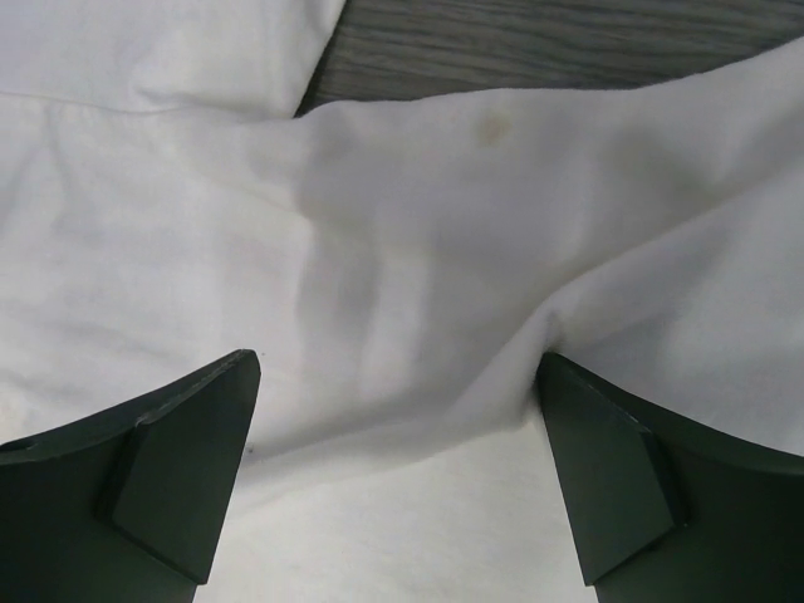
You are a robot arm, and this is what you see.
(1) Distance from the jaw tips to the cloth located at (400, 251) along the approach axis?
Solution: About 3.0 cm, forward only.
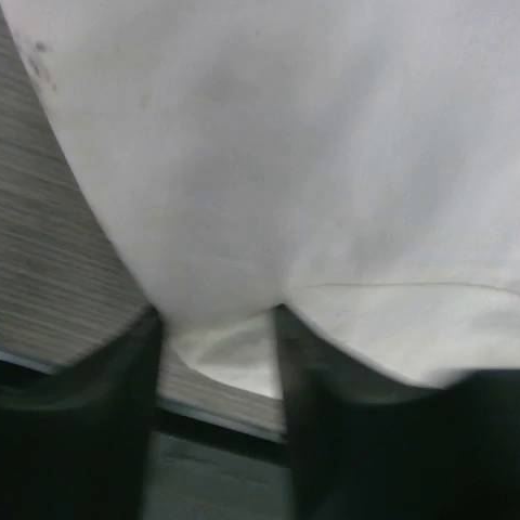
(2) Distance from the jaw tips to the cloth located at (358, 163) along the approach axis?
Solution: About 1.9 cm, forward only.
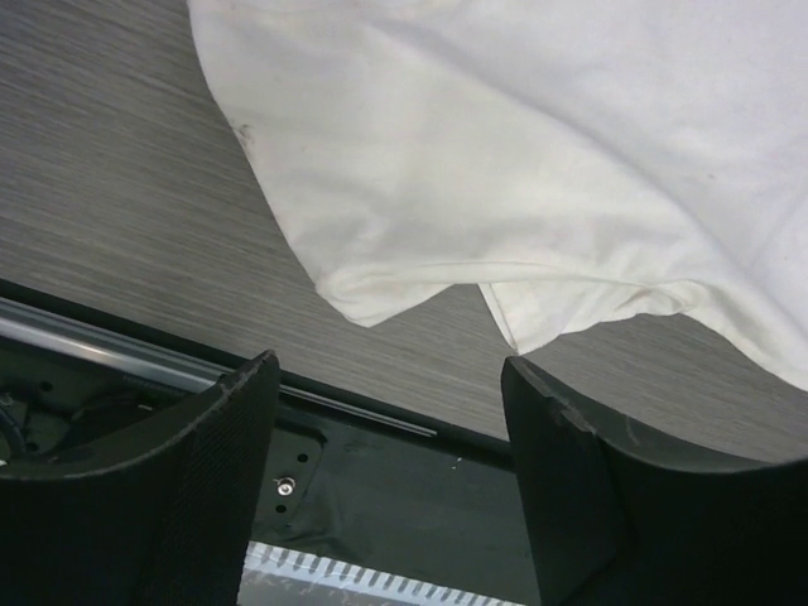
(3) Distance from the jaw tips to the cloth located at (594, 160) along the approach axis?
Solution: About 13.6 cm, forward only.
